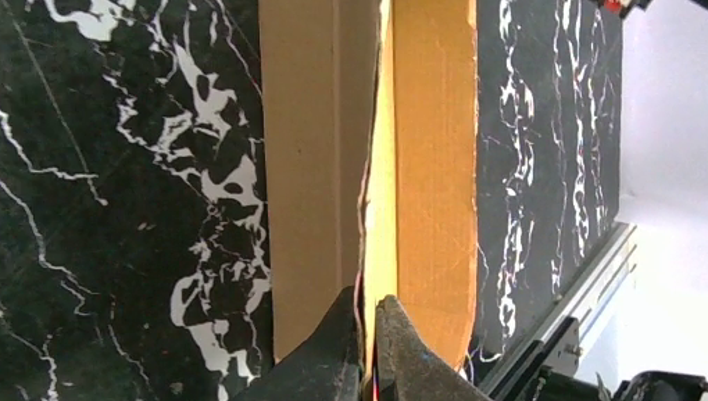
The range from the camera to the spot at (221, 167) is 9.7 in.
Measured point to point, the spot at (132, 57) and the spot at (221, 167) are 2.2 in apart.
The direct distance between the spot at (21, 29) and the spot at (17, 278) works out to 3.0 in.
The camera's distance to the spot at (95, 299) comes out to 8.4 in.
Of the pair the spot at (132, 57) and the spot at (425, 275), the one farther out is the spot at (425, 275).
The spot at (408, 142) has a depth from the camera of 11.9 in.
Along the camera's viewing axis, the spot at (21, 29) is 7.3 in out.
